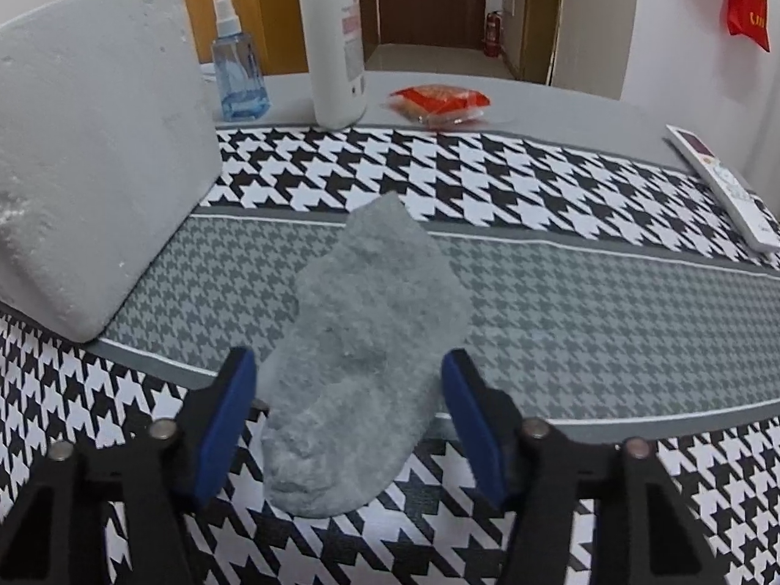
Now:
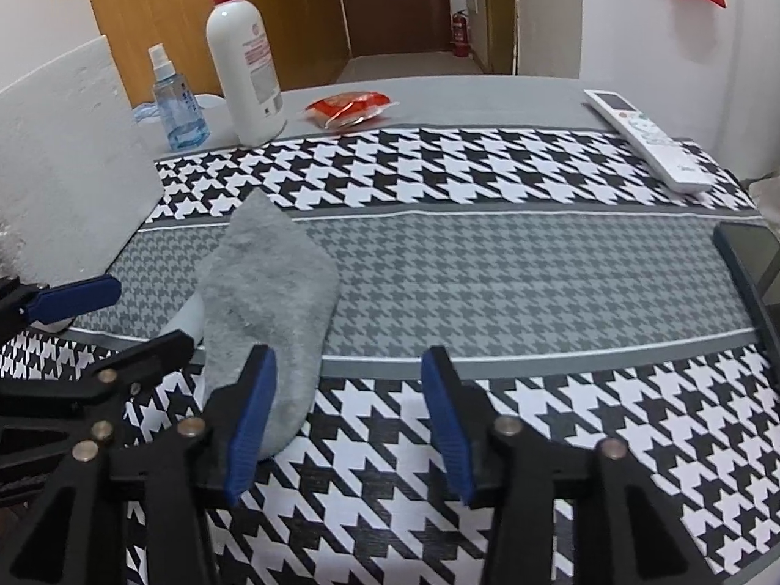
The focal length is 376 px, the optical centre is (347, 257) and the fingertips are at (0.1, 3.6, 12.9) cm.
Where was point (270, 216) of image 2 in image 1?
[410, 230]
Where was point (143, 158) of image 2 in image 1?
[207, 124]
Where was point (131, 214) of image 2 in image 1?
[188, 194]
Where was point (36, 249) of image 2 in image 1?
[65, 236]
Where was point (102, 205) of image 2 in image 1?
[156, 180]
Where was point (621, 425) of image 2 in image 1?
[696, 491]
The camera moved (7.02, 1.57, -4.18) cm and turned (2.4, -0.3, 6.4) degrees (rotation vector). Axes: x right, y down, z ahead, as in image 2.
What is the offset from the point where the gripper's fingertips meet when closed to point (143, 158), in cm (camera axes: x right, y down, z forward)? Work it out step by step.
Match in image 1: (207, 124)
Lens distortion: too large to triangulate
Depth ≈ 28.1 cm
Right of the camera ≈ -17.6 cm
Down from the camera ≈ -8.6 cm
Offset = (right, down, depth) − fingertips = (-17.6, -8.6, 28.1) − (0.1, 3.6, 12.9) = (-17.7, -12.2, 15.2) cm
Between the fingers? no
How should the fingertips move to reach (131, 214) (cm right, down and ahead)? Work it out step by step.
Match in image 1: (188, 194)
Lens distortion: too large to triangulate
Depth ≈ 27.2 cm
Right of the camera ≈ -17.9 cm
Down from the camera ≈ -3.5 cm
Offset = (right, down, depth) − fingertips = (-17.9, -3.5, 27.2) − (0.1, 3.6, 12.9) = (-18.0, -7.1, 14.3) cm
Between the fingers? no
